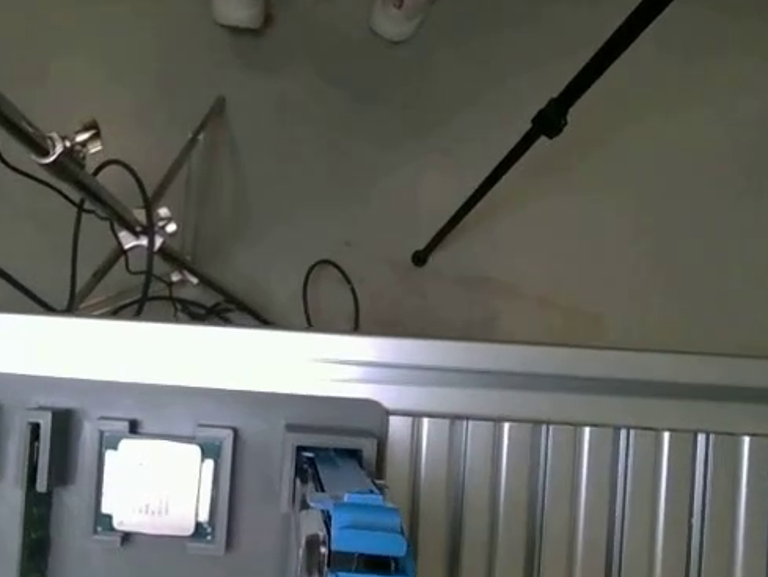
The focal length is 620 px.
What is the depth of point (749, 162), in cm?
114.0
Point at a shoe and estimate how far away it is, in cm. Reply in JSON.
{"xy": [230, 10], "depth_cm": 109.4}
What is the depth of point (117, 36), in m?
1.131
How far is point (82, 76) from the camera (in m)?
1.127
